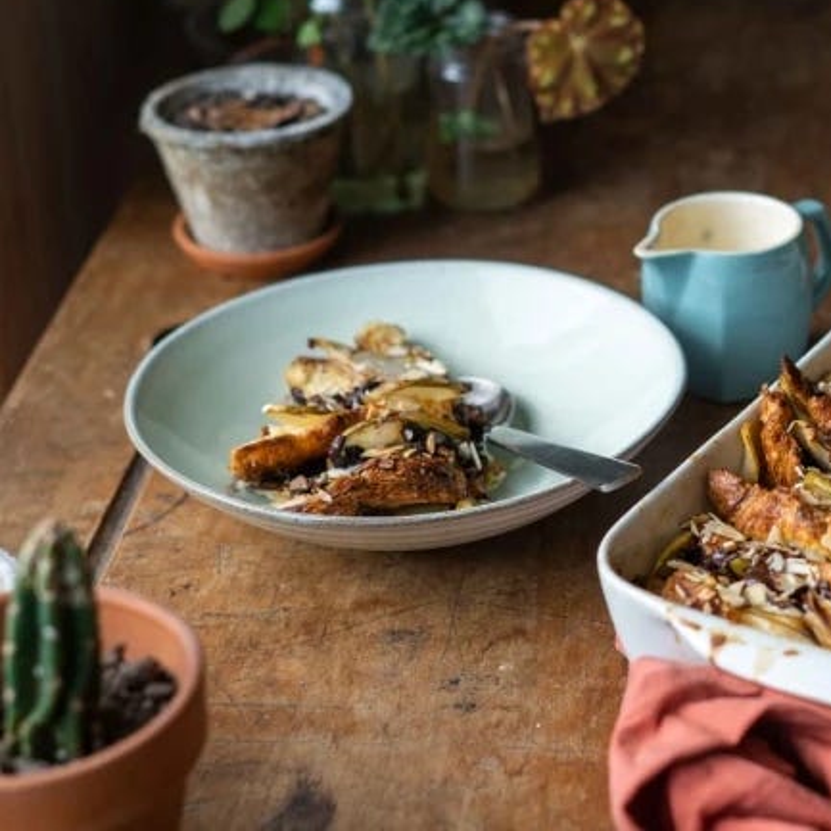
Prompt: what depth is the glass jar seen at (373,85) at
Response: ~1.47 metres

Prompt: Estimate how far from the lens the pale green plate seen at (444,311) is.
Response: ~1.32 metres

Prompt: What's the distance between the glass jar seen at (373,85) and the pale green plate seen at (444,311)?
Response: ~0.20 metres

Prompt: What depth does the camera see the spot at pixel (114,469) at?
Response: ~1.24 metres

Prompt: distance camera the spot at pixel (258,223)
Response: ~1.39 metres

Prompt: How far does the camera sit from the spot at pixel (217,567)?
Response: ~1.16 metres

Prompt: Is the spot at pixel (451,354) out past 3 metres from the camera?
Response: no

